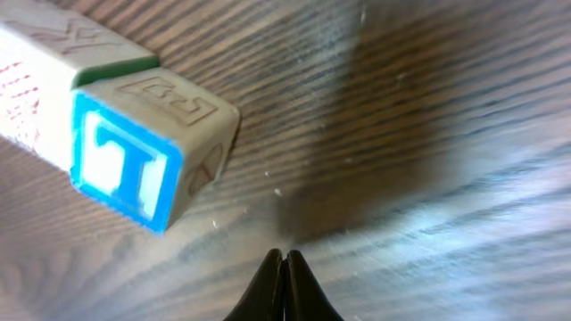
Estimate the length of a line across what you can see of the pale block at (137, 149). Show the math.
Actual size ≈ 4.3 cm
Endpoints: (107, 205), (179, 76)
Size in pixels = √((179 - 107)² + (205 - 76)²) = 148 px
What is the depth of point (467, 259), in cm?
8.7
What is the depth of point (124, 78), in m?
0.08
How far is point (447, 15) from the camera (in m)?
0.06
